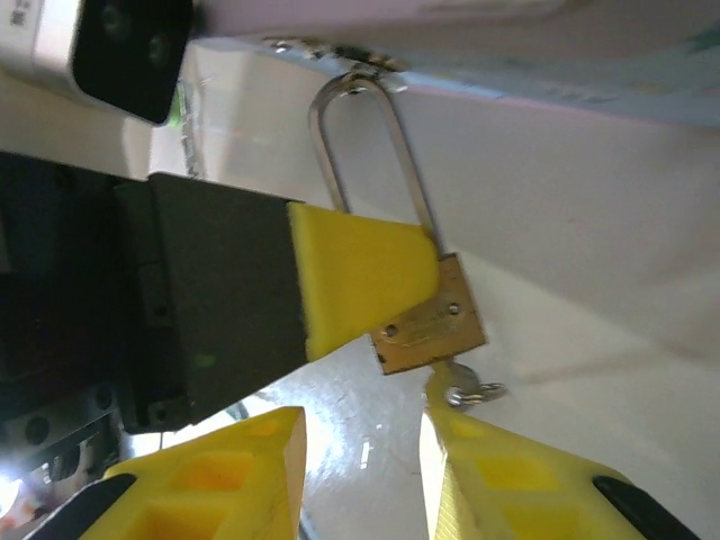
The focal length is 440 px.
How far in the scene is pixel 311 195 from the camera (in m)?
0.23

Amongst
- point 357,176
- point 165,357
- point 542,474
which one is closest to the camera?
point 542,474

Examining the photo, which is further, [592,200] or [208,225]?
[592,200]

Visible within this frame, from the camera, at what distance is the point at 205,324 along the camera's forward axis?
0.09m

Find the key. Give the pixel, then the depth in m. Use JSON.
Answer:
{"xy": [464, 390], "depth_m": 0.130}

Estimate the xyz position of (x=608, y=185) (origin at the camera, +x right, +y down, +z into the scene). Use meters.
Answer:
(0.060, -0.020, 0.105)

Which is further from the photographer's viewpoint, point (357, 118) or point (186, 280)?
point (357, 118)

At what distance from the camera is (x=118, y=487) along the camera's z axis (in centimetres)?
6.0

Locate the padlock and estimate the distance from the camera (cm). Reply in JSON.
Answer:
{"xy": [433, 321], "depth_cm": 11.4}

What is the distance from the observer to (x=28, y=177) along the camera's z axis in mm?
84

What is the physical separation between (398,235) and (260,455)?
59mm

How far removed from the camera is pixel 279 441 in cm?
7.5

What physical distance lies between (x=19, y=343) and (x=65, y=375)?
1.3 cm

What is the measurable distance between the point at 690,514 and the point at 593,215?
2.63 inches

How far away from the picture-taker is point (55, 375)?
0.09m

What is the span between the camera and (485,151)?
0.443 ft

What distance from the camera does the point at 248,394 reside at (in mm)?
92

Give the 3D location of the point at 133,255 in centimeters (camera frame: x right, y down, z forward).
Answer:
(-4.6, -0.3, 9.0)

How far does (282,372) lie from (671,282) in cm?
8.5
